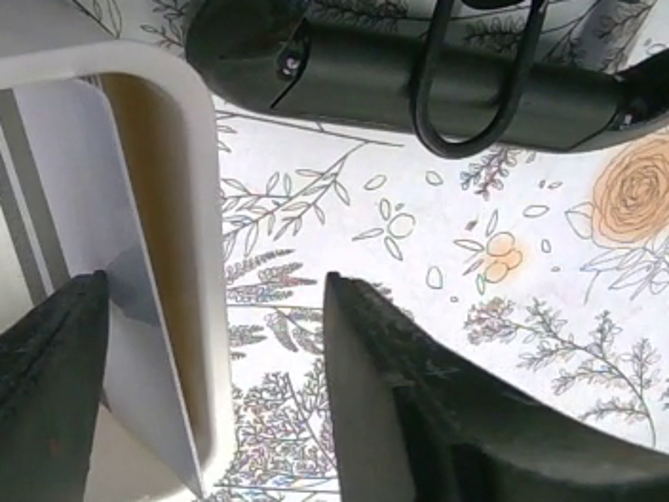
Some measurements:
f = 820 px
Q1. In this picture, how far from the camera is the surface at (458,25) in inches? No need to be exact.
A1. ~8 inches

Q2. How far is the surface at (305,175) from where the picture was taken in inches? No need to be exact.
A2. ~8 inches

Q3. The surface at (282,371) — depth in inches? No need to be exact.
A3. ~10 inches

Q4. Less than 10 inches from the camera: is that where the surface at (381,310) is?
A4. yes

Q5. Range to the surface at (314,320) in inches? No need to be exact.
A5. ~9 inches

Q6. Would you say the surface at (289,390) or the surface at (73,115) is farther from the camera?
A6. the surface at (289,390)

